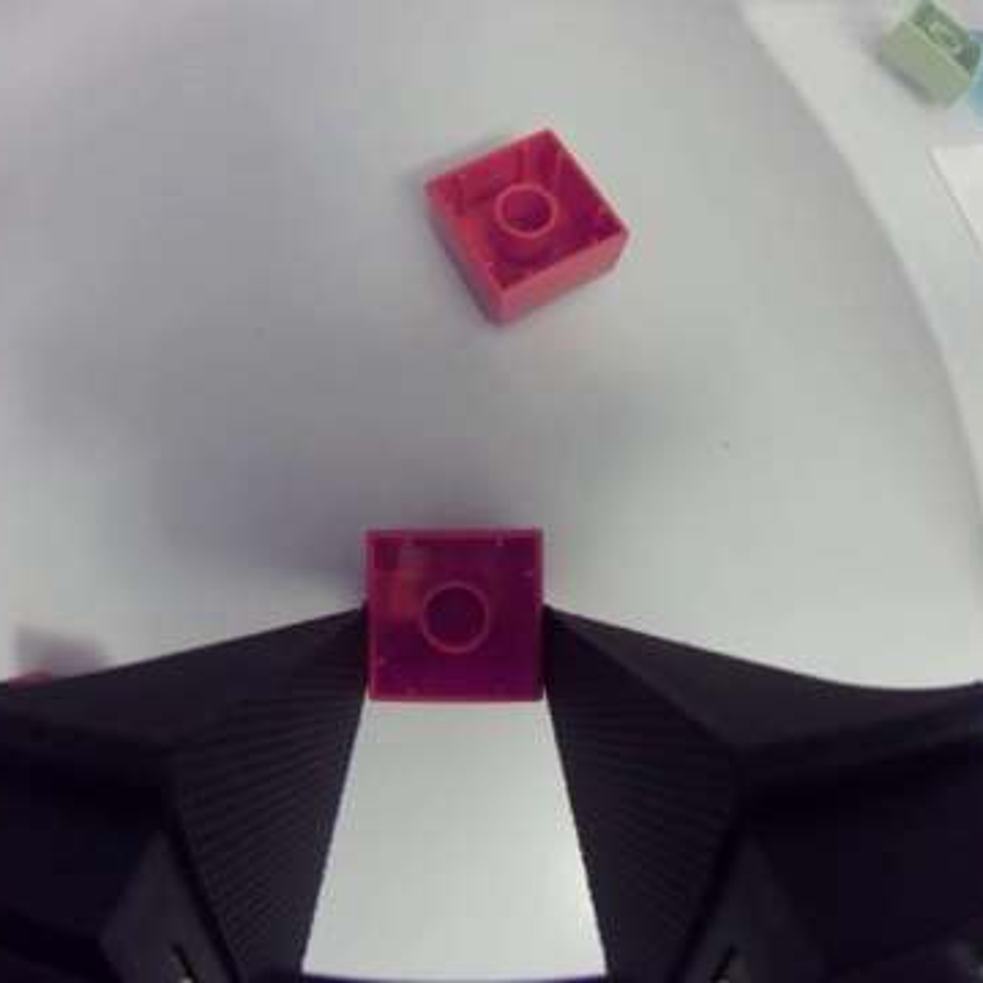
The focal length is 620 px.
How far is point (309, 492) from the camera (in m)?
0.138
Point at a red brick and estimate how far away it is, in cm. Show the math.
Position in the image: (454, 615)
Endpoints: (454, 531), (454, 700)
Size in pixels = 700 - 531 = 169 px
Physical size ≈ 3.0 cm
Distance = focal length × physical size / size in pixels = 620 × 3.0 / 169 = 11.0 cm
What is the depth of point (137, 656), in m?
0.134
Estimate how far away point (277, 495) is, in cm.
13.8
